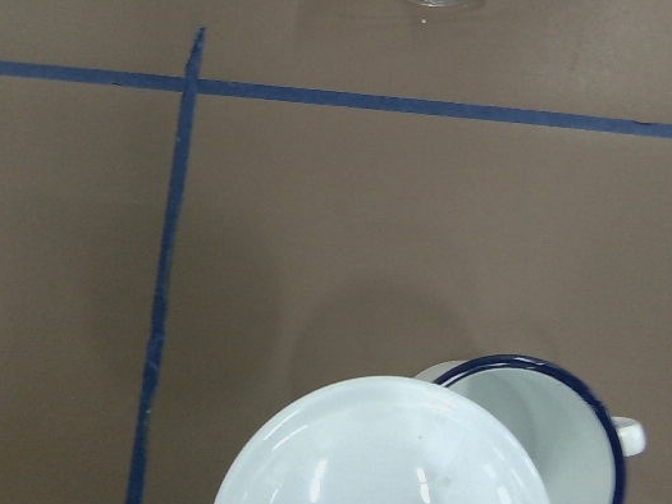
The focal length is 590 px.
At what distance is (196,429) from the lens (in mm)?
363

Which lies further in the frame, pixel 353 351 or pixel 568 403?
pixel 353 351

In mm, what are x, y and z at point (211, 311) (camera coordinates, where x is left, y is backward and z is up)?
(77, -373, -37)

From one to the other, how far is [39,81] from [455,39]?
0.898ft

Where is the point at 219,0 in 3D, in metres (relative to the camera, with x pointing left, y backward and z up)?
(0.077, -0.402, 0.167)

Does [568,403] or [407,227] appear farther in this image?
[407,227]

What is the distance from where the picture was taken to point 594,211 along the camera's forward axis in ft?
1.27

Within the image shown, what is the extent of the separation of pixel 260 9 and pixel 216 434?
10.89 inches

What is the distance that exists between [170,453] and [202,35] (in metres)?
0.27

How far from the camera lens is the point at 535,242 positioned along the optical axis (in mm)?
382

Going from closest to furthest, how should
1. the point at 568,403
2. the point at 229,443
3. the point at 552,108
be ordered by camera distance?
the point at 568,403
the point at 229,443
the point at 552,108

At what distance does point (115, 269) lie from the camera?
1.234 feet

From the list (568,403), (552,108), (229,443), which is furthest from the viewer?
(552,108)

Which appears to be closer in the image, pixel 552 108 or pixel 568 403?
pixel 568 403

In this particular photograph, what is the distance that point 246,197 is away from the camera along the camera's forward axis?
0.38 metres

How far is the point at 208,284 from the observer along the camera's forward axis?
0.38m

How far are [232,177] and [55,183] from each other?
0.364 feet

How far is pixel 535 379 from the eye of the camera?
0.28 m

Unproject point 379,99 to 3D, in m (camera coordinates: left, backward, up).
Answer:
(-0.029, -0.394, 0.101)

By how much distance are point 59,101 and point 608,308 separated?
0.38 meters

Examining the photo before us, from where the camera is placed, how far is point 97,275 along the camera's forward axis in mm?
376

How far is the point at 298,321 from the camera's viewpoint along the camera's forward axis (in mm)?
373

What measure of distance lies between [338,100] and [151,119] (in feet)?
0.40
